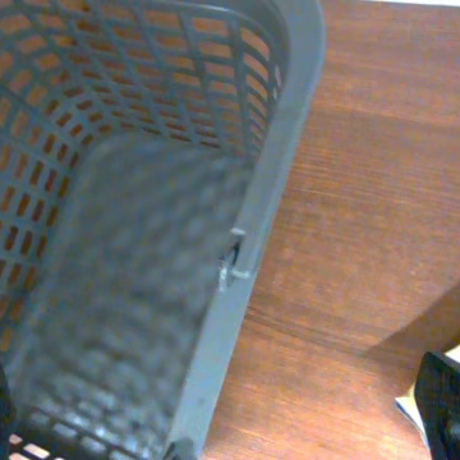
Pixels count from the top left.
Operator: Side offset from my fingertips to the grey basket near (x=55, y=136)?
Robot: 18 cm to the left
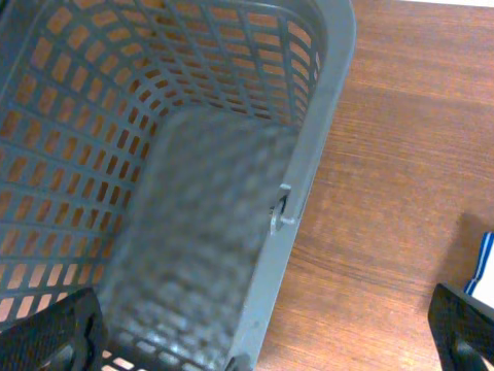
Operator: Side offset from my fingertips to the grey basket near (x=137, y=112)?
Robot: 18 cm to the left
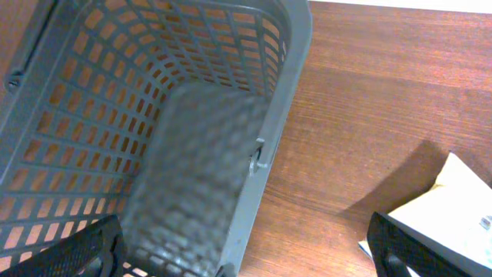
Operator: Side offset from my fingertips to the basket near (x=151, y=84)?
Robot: 18 cm to the left
